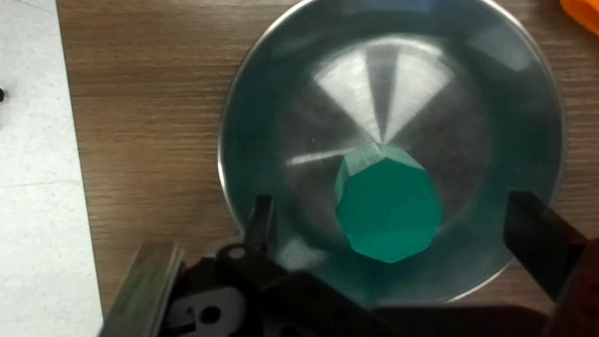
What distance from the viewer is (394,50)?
17.6 cm

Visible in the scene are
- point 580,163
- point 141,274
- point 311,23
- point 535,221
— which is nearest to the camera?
point 141,274

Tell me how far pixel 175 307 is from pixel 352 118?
0.113 metres

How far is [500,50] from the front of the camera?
0.521 feet

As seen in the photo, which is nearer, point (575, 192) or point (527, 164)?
point (527, 164)

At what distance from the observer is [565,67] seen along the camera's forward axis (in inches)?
7.01

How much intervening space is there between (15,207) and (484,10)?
1053 mm

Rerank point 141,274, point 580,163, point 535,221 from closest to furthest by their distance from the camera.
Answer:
point 141,274 < point 535,221 < point 580,163

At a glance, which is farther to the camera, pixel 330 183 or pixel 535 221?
pixel 330 183

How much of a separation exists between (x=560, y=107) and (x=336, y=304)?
4.75 inches

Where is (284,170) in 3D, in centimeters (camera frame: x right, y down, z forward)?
(-0.7, 0.1, 19.0)

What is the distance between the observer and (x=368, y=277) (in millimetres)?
187

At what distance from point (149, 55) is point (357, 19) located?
0.304ft

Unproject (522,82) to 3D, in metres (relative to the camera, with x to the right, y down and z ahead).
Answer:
(0.086, -0.033, 0.159)

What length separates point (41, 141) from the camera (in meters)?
0.908

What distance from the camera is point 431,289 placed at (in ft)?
0.581

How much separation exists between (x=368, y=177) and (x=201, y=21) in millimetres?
103

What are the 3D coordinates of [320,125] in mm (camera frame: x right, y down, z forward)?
(10, -19, 187)

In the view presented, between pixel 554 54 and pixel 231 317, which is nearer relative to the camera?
pixel 231 317

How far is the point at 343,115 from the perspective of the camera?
7.32 inches

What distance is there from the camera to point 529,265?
141 millimetres

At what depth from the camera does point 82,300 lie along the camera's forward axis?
0.989 metres

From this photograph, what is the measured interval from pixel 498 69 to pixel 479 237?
0.227 feet
